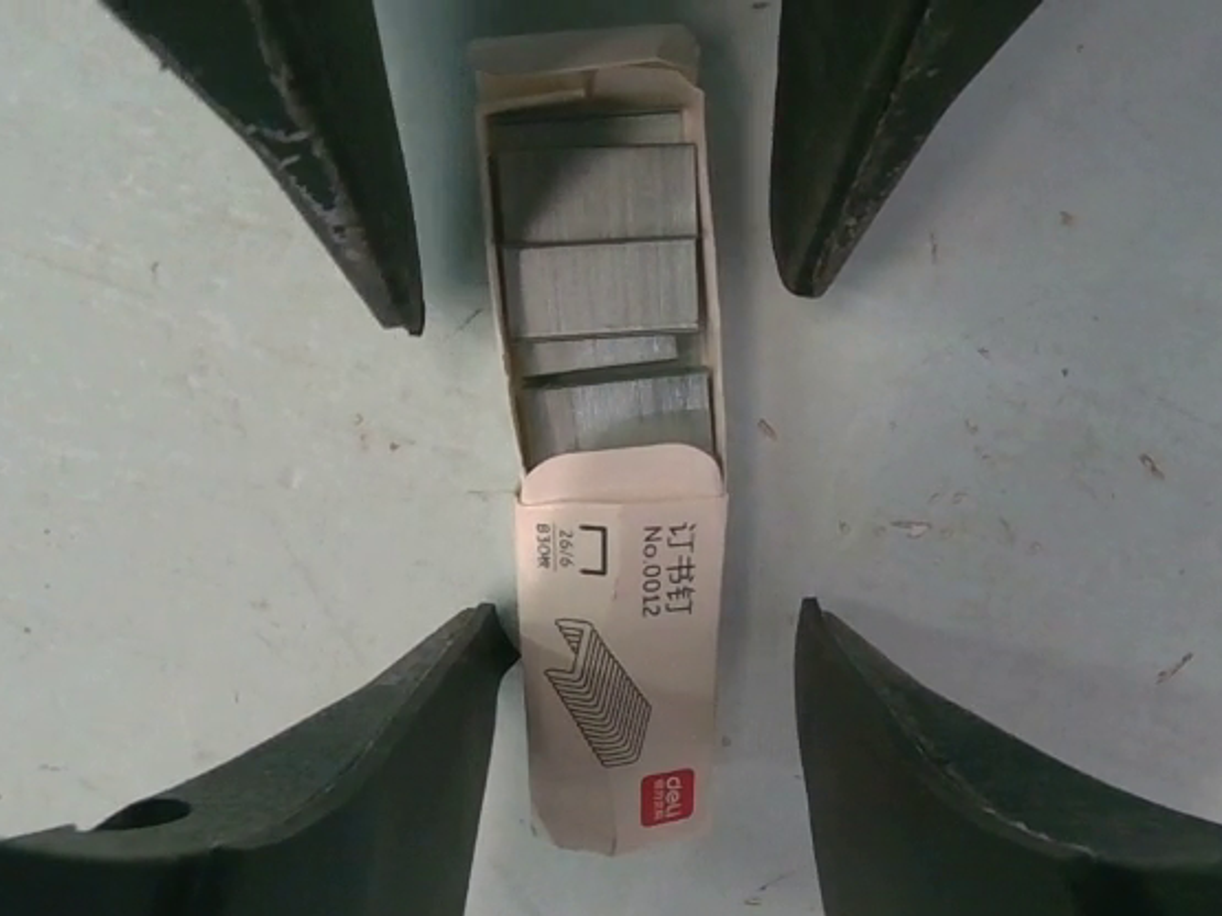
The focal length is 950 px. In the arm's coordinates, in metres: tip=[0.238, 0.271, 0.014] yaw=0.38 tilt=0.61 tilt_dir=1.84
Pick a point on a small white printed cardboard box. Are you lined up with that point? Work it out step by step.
Small white printed cardboard box: at (619, 511)
Going straight down, the gripper lands at: (640, 636)
Offset right in the picture ≈ -0.004 m
Offset up in the picture ≈ 0.024 m
Picture right, in the arm's axes = (cos(yaw), sin(yaw)) = (cos(0.38), sin(0.38)) = (0.929, 0.371)
Picture up, in the arm's axes = (-sin(yaw), cos(yaw)) = (-0.371, 0.929)
Move = offset right × picture right + offset up × picture up = -0.004 × (0.929, 0.371) + 0.024 × (-0.371, 0.929) = (-0.013, 0.021) m
New position = tip + move = (0.238, 0.271) + (-0.013, 0.021) = (0.225, 0.292) m
Distance to move = √((-0.013)² + 0.021²) = 0.025 m
Lined up (within 0.02 m)? 0.025 ≥ 0.02, so no
